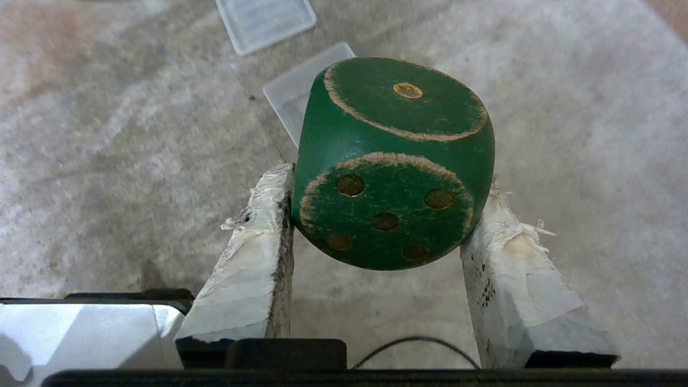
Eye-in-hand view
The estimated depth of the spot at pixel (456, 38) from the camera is 71.3 centimetres.
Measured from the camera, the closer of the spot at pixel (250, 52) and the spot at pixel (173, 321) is the spot at pixel (173, 321).
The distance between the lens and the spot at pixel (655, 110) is 66.2 centimetres.
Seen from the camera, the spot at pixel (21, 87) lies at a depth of 75.3 centimetres.
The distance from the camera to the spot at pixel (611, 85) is 67.5 centimetres.
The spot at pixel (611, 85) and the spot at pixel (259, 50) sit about 71.3 centimetres from each other.
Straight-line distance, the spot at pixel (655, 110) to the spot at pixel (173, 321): 89.0 centimetres.
